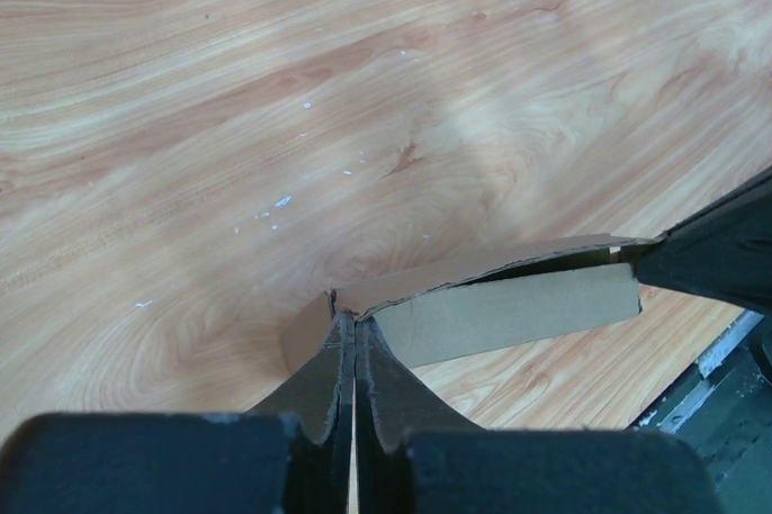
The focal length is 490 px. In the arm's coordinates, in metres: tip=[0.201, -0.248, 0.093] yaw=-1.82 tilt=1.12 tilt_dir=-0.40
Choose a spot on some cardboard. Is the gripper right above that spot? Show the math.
Cardboard: at (492, 299)
Going straight down, the gripper lands at: (301, 338)
Error right in the image ~ 0.050 m
Error up in the image ~ 0.011 m
Image right, in the arm's axes = (cos(yaw), sin(yaw)) = (cos(-1.82), sin(-1.82)) = (-0.247, -0.969)
Image up, in the arm's axes = (-sin(yaw), cos(yaw)) = (0.969, -0.247)
Move = error right * image right + error up * image up = 0.050 * (-0.247, -0.969) + 0.011 * (0.969, -0.247) = (-0.002, -0.051) m
New position = tip + move = (0.201, -0.248) + (-0.002, -0.051) = (0.199, -0.299) m
Length of the move = sqrt((-0.002)**2 + (-0.051)**2) = 0.051 m
Lined up (within 0.02 m)? 0.051 >= 0.02, so no
